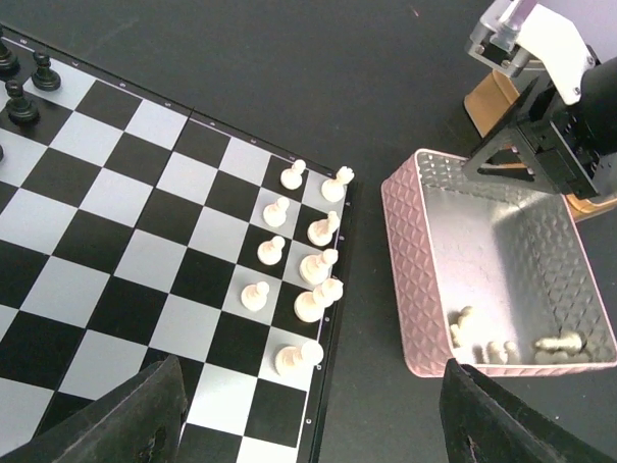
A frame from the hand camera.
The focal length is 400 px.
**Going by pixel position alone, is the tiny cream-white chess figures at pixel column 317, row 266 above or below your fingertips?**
The tiny cream-white chess figures at pixel column 317, row 266 appears above the fingertips in the image.

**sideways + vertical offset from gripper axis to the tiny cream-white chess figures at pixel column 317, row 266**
The gripper should go 0.1 in to the right and 2.1 in down.

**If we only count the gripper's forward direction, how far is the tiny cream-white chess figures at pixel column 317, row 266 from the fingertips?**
About 6.2 in along the axis.

